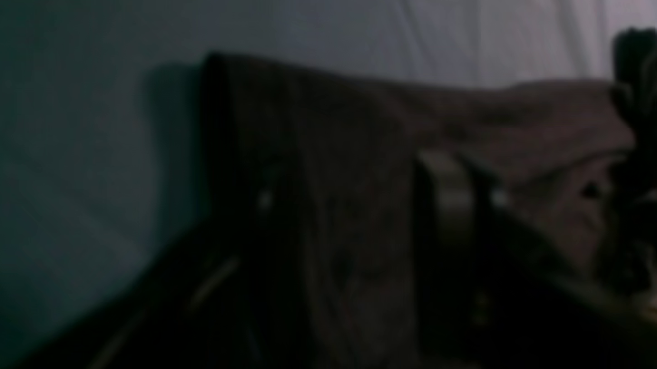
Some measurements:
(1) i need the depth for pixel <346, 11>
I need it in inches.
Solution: About 7.0 inches.
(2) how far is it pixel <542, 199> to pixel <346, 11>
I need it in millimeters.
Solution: About 181 millimeters.
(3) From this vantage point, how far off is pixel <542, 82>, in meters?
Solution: About 0.303 meters.
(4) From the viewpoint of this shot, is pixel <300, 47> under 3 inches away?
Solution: No.
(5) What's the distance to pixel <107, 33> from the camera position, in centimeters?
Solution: About 12.2 centimeters.
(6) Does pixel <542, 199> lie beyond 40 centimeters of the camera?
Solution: No.
